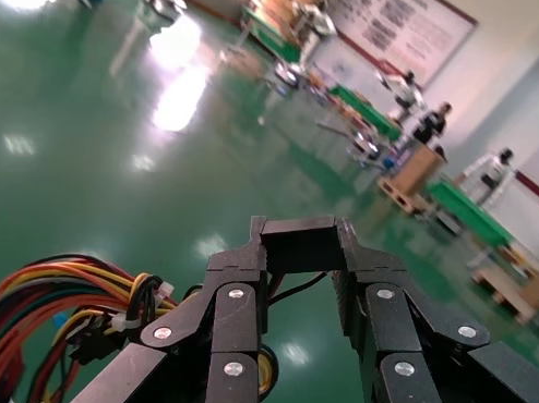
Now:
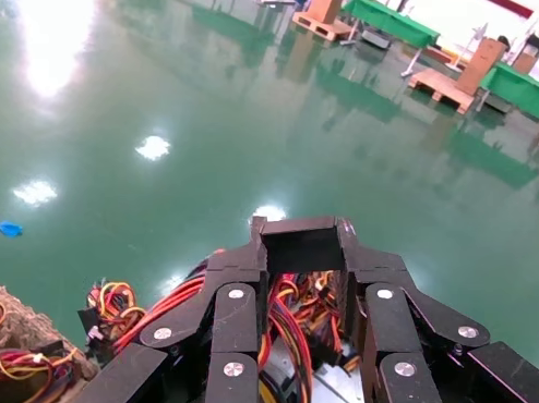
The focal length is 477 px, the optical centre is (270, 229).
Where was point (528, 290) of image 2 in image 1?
out of view
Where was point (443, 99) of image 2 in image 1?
[504, 303]
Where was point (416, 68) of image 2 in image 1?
[483, 262]
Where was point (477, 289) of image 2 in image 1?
out of view
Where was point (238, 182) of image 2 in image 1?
[284, 331]
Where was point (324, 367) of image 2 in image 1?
out of view
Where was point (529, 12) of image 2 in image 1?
out of view
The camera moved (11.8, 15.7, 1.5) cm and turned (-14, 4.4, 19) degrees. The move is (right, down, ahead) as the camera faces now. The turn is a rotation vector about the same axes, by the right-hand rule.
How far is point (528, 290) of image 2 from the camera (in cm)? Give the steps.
Match in image 1: out of view, so can't triangulate
Depth by eye ≈ 266.8 cm
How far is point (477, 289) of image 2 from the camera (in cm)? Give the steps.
Match in image 1: out of view, so can't triangulate
Depth by eye ≈ 249.9 cm
